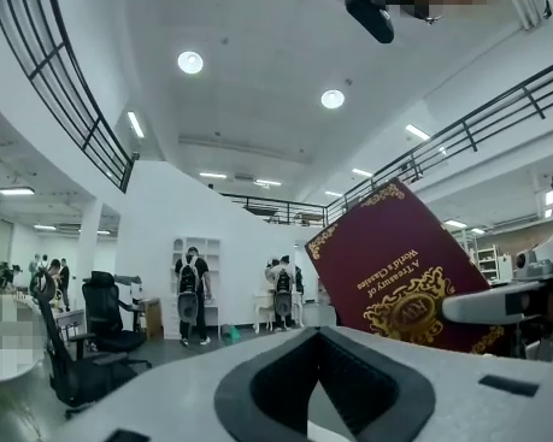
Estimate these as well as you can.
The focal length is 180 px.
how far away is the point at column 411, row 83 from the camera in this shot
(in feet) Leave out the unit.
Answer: 10.3
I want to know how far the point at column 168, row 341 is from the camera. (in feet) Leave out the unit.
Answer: 8.3
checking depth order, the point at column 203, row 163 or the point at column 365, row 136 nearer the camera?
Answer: point at column 365, row 136
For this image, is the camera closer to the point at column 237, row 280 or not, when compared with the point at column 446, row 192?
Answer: No.
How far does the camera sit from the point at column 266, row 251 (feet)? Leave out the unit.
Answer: 13.6
